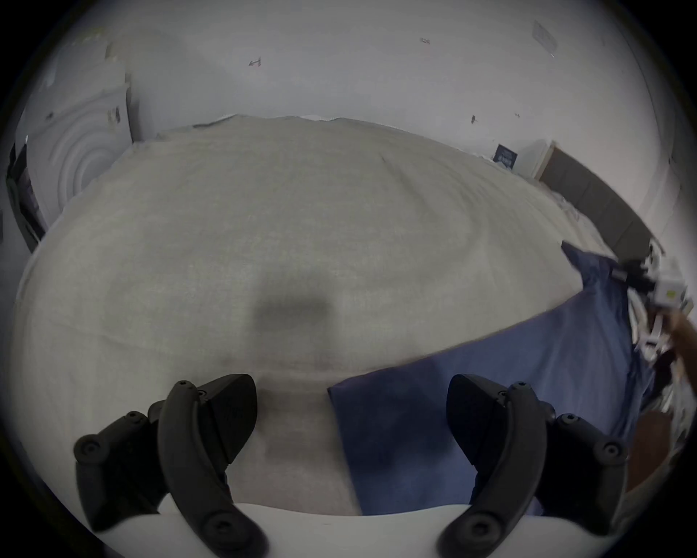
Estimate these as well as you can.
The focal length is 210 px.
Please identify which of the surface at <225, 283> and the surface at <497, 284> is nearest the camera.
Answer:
surface at <225, 283>
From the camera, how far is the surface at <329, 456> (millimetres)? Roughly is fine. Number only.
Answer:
73
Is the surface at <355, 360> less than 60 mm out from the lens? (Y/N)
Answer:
N.
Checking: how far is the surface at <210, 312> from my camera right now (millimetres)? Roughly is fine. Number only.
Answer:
107
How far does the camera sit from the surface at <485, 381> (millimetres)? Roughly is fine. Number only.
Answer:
73
